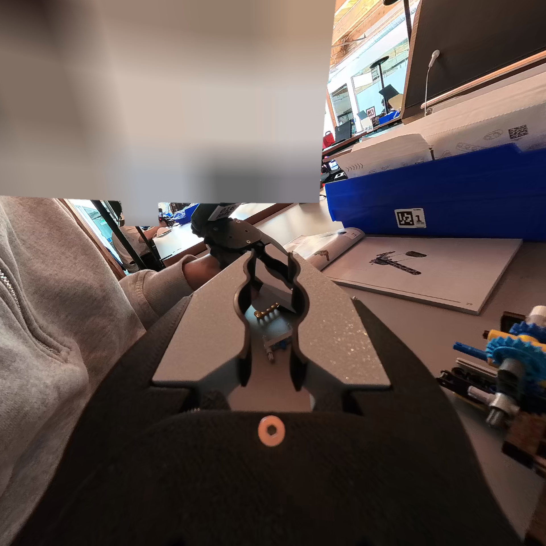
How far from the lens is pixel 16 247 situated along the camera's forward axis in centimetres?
19.2

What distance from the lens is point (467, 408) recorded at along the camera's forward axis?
136 millimetres

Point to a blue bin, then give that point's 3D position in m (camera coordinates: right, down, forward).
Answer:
[443,192], at (0.199, -0.094, 0.268)

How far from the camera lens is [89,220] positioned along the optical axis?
2.795 m

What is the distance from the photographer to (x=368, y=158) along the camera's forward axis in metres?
0.316

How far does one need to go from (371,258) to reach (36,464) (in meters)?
0.370

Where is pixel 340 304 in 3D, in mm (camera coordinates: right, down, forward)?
(27, 12, 91)

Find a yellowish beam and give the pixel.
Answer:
(267, 310)

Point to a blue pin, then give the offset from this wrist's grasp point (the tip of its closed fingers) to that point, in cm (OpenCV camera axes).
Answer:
[283,345], offset (1.1, 9.0, 8.5)

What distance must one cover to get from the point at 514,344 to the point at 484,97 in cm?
23.8

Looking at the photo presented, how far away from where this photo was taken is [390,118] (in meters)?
3.977

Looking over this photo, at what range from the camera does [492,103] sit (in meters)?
0.203

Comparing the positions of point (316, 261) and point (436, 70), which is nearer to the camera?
point (316, 261)

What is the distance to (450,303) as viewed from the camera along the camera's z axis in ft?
0.660

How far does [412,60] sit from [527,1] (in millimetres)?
157

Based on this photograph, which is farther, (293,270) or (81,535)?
(293,270)

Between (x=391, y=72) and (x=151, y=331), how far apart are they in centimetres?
649.1

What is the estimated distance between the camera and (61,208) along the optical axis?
0.817 ft

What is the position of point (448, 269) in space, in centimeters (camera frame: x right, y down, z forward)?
(18.5, -0.4, 24.1)

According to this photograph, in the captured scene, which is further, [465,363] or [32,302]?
[32,302]
